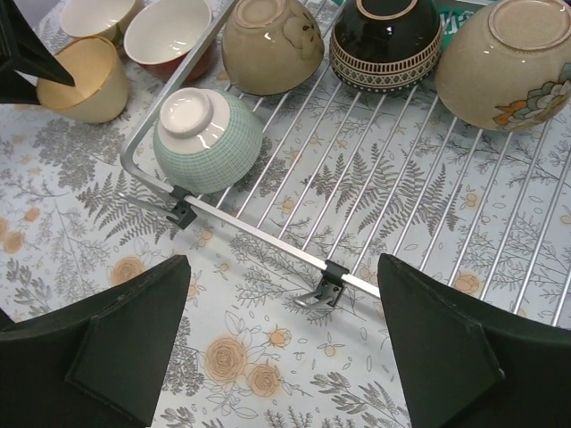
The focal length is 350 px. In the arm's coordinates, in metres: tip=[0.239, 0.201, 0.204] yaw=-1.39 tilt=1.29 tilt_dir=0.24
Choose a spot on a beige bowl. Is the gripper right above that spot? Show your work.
Beige bowl: at (98, 97)
Going straight down, the gripper lands at: (330, 321)
Gap right in the picture ~ -0.254 m
Gap up in the picture ~ 0.254 m
Picture right, in the arm's axes = (cos(yaw), sin(yaw)) = (cos(-1.39), sin(-1.39)) = (0.180, -0.984)
Picture up, in the arm's axes = (-sin(yaw), cos(yaw)) = (0.984, 0.180)
Move = gap right * picture right + gap up * picture up = -0.254 * (0.180, -0.984) + 0.254 * (0.984, 0.180) = (0.204, 0.296) m
Goal = tip + move = (0.239, 0.201) + (0.204, 0.296) = (0.443, 0.497) m
Distance to move = sqrt(0.204**2 + 0.296**2) = 0.359 m
Lined up (within 0.02 m)? 0.359 >= 0.02, so no
